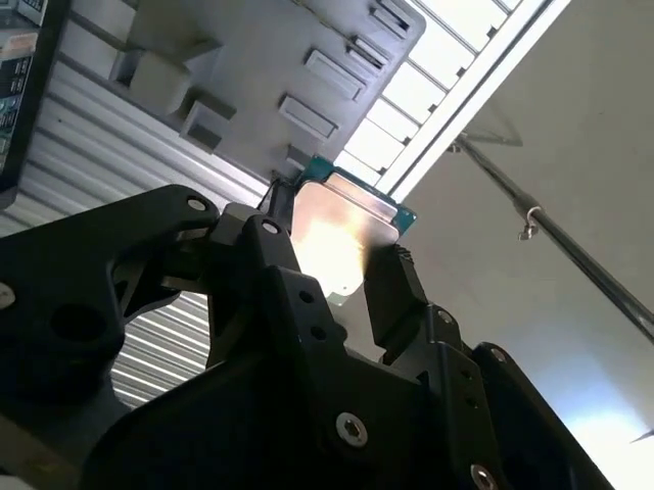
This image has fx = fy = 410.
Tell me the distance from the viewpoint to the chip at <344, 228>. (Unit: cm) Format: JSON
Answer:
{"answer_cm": 14.6}
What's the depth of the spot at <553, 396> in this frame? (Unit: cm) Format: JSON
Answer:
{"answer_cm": 197.4}
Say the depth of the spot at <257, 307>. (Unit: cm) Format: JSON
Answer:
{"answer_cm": 8.8}
